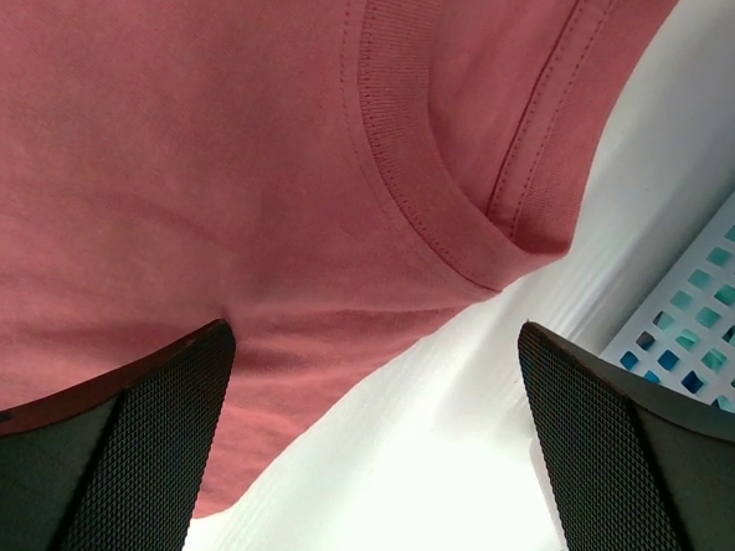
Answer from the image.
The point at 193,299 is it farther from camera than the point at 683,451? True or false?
True
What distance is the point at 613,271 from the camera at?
7.8 inches
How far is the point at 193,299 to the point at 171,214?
1.1 inches
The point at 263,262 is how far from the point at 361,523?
6.0 inches
